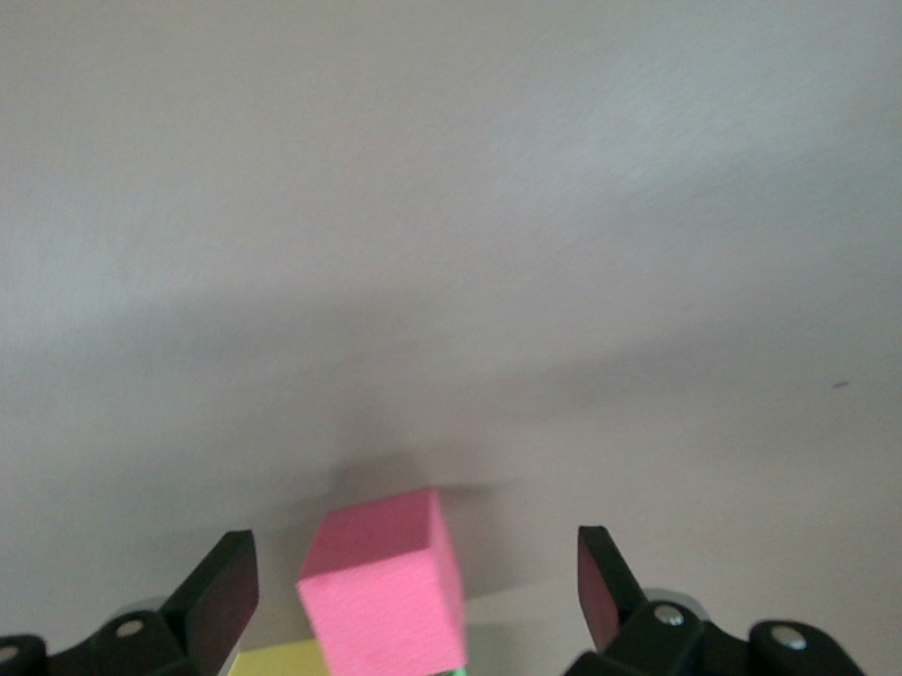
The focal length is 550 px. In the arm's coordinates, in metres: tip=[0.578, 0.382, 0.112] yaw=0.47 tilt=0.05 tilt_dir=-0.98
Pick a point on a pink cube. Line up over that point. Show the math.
Pink cube: at (381, 592)
Where the gripper would land: (429, 421)
Error right in the image ≈ -0.019 m
Error up in the image ≈ -0.052 m
Image right, in the arm's axes = (cos(yaw), sin(yaw)) = (cos(0.47), sin(0.47)) = (0.892, 0.453)
Image up, in the arm's axes = (-sin(yaw), cos(yaw)) = (-0.453, 0.892)
Move = error right × image right + error up × image up = -0.019 × (0.892, 0.453) + (-0.052) × (-0.453, 0.892) = (0.007, -0.055) m
New position = tip + move = (0.578, 0.382) + (0.007, -0.055) = (0.585, 0.327) m
Distance to move = √(0.007² + (-0.055)²) = 0.055 m
Lined up before the move (within 0.02 m)? 0.055 ≥ 0.02, so no
